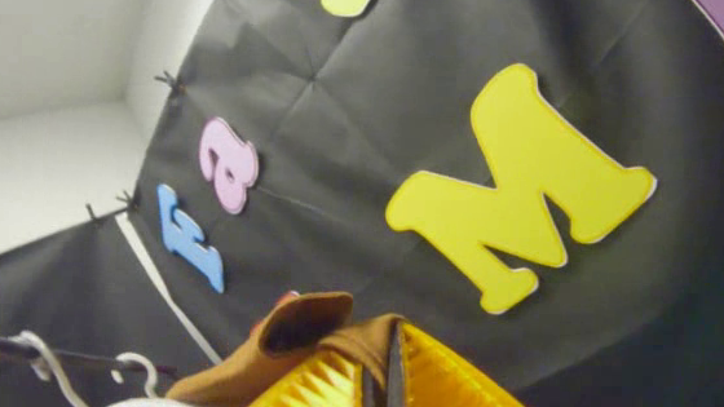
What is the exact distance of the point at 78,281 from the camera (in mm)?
1065

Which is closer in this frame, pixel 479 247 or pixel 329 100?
pixel 479 247

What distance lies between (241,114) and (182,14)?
108.6 centimetres

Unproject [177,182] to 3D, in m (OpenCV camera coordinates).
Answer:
(-0.499, -0.053, 1.048)

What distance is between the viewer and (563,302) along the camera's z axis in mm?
540

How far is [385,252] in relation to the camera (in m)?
0.697

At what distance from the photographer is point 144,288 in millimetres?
1014

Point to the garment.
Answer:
(270, 355)

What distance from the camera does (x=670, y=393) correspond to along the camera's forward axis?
1.502ft

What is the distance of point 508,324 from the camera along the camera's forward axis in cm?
59.7

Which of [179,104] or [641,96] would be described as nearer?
[641,96]

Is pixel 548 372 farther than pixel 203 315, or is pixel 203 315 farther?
pixel 203 315

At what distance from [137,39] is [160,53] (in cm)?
34.2

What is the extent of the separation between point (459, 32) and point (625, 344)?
59.0cm

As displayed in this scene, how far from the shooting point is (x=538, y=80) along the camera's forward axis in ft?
1.650

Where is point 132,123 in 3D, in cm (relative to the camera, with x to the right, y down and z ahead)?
(-129.4, -47.3, 204.0)

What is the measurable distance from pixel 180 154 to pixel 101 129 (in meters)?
1.310

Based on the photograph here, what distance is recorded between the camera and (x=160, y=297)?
1003 millimetres
